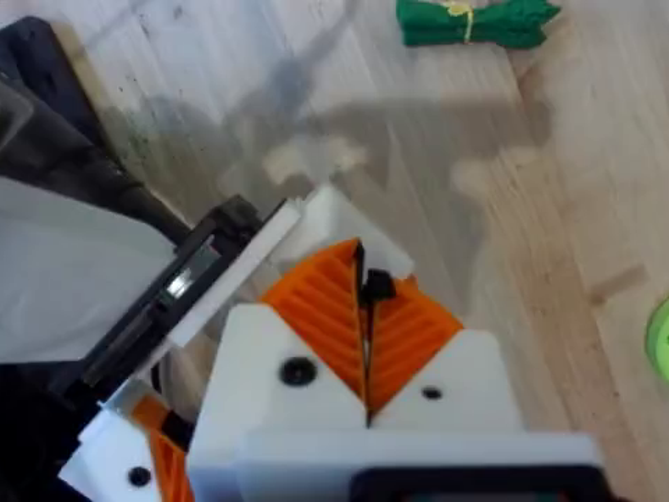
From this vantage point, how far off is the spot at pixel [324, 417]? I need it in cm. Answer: ~12.5 cm
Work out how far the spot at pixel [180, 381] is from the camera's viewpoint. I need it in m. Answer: ~0.429 m
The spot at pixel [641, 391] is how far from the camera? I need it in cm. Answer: ~39.4 cm
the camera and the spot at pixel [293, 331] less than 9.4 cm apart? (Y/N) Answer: N
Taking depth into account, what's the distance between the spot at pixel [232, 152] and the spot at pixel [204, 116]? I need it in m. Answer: ~0.032 m
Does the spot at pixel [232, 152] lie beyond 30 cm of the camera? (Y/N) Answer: Y
